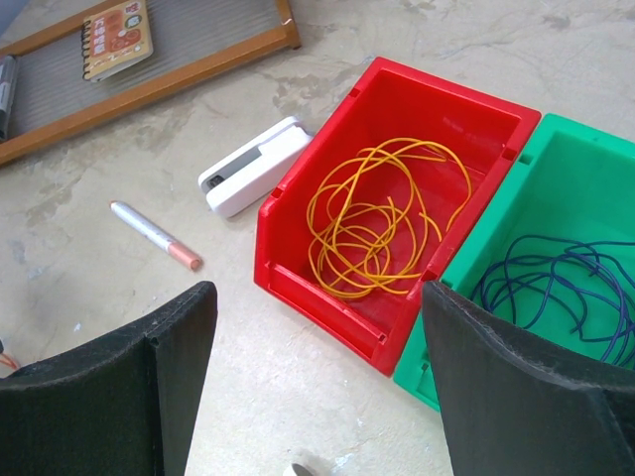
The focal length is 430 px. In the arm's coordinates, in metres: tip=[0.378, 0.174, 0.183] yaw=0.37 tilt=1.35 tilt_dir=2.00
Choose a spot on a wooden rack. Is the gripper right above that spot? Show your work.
Wooden rack: at (129, 93)
Spot straight below the gripper: (378, 358)
Gap right in the image ≈ -0.244 m
Gap up in the image ≈ 0.284 m
Image right, in the arm's axes = (cos(yaw), sin(yaw)) = (cos(0.37), sin(0.37)) = (0.932, 0.362)
Image up, in the arm's axes = (-sin(yaw), cos(yaw)) = (-0.362, 0.932)
Move = gap right × image right + gap up × image up = -0.244 × (0.932, 0.362) + 0.284 × (-0.362, 0.932) = (-0.330, 0.176) m
Goal = tip + move = (0.378, 0.174) + (-0.330, 0.176) = (0.048, 0.350) m
Distance to move = √((-0.330)² + 0.176²) = 0.374 m
Lined up (within 0.02 m)? 0.374 ≥ 0.02, so no
